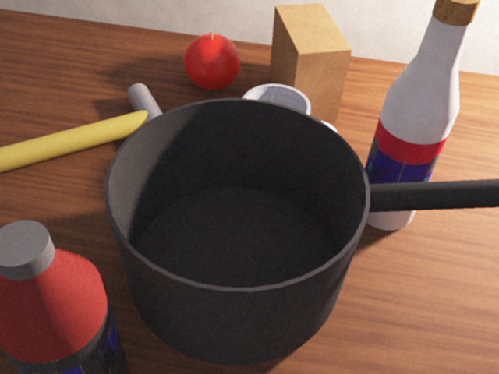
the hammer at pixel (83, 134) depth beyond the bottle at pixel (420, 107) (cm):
15
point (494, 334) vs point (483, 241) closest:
point (494, 334)
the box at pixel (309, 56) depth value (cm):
54
